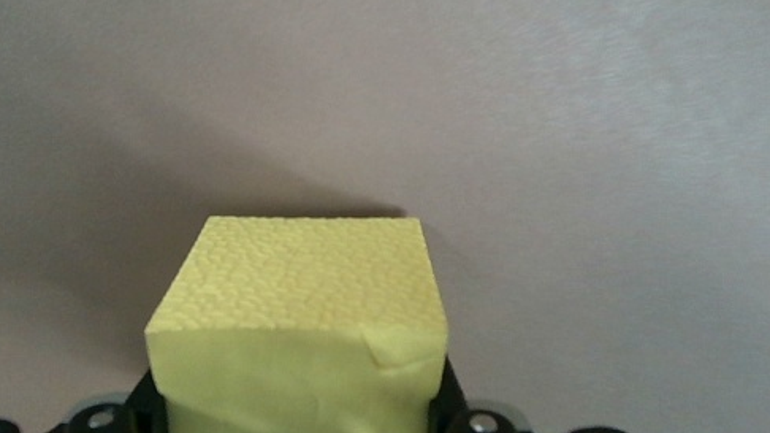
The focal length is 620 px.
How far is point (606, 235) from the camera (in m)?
0.181
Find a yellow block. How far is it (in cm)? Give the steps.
Position in the image: (297, 332)
Edges: (154, 371), (441, 371)
Size in pixels = 441 - 154 = 287 px
True size ≈ 5.8 cm
Depth = focal length × true size / size in pixels = 620 × 5.8 / 287 = 12.5 cm
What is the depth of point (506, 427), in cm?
11.4
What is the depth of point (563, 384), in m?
0.195
